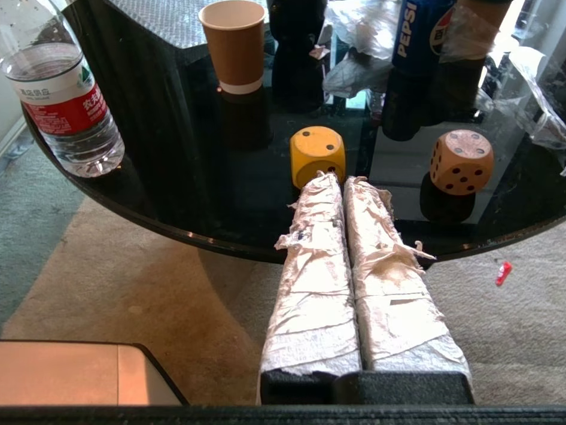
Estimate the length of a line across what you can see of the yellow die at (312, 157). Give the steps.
Physical span ≈ 5.4 cm
Opposite edges: (290, 159), (345, 155)
Span in the image = sqrt((345 - 290)^2 + (159 - 155)^2) = 55 px
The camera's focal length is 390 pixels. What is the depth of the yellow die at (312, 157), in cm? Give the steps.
Distance from the camera = focal length * physical span / span in the image = 390 * 5.4 / 55 = 38.3 cm
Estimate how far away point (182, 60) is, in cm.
55.7
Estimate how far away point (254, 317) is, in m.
0.761
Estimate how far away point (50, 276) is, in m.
0.819
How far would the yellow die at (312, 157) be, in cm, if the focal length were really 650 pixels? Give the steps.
Distance from the camera = focal length * physical span / span in the image = 650 * 5.4 / 55 = 63.8 cm
